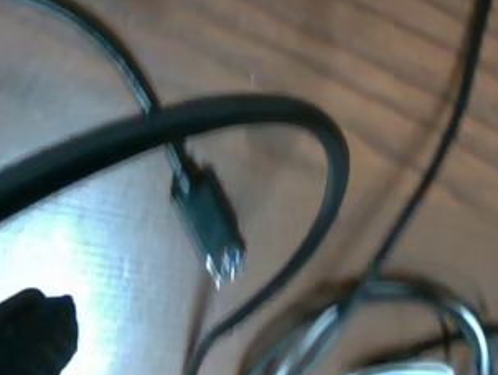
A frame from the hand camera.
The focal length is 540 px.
Q1. Any idea how wide the small plug at (198, 194) is (inches)?
A1. 0.7

Q2. What's the camera's distance to the small plug at (198, 194) (inches)?
A2. 7.4

